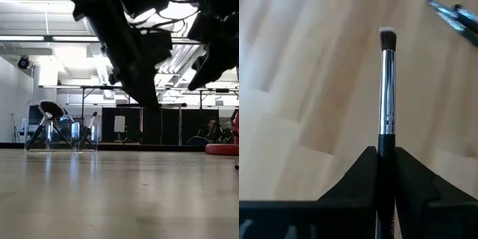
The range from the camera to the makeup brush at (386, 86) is 0.099 m.
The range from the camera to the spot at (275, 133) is 0.221 m.
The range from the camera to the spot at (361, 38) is 0.227 m.
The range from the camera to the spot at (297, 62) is 0.237 m.
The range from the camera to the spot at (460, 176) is 0.173 m.
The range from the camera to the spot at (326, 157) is 0.203 m.
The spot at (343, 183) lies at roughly 0.068 m from the camera.
